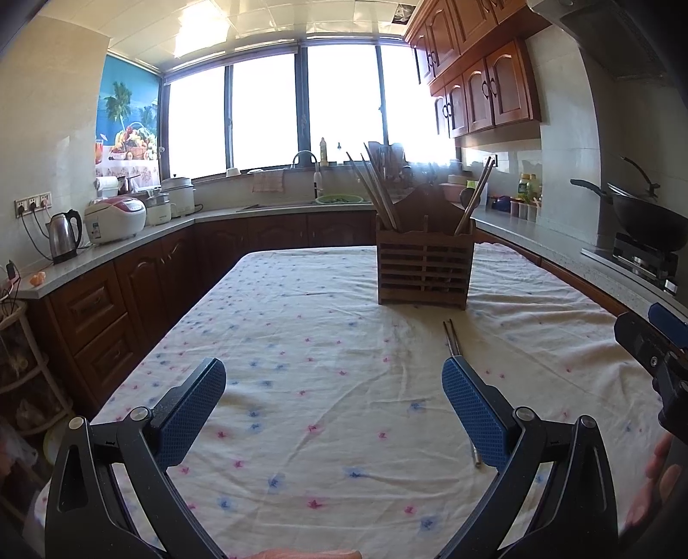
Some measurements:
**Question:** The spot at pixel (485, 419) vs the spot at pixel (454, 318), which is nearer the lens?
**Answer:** The spot at pixel (485, 419) is nearer the lens.

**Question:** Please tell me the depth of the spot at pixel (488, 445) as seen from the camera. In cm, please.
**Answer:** Looks like 6.1 centimetres.

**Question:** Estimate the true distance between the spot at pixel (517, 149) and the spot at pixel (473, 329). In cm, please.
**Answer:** Straight line: 150.8 centimetres.

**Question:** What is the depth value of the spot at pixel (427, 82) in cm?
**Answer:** Maybe 143.4 centimetres.

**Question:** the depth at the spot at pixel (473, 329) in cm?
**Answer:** 32.1 centimetres from the camera.

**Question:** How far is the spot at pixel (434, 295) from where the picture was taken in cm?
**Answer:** It's 38.4 centimetres away.

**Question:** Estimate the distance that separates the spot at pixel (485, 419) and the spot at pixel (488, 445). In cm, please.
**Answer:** About 0.9 centimetres, straight-line.

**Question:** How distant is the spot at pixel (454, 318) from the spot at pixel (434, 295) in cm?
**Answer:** Looks like 5.0 centimetres.

